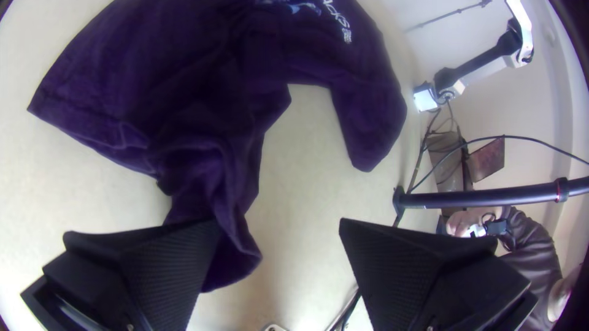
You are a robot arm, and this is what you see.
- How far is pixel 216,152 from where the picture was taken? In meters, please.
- The camera is 0.121 m from pixel 216,152.
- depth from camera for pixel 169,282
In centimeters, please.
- The depth is 6.0 cm.
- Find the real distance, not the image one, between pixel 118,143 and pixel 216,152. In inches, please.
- roughly 3.4 in
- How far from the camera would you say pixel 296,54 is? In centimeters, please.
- Close to 23.3 cm.
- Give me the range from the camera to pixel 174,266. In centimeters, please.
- I'd estimate 6.4 cm.
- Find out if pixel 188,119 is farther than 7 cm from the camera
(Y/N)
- Y.
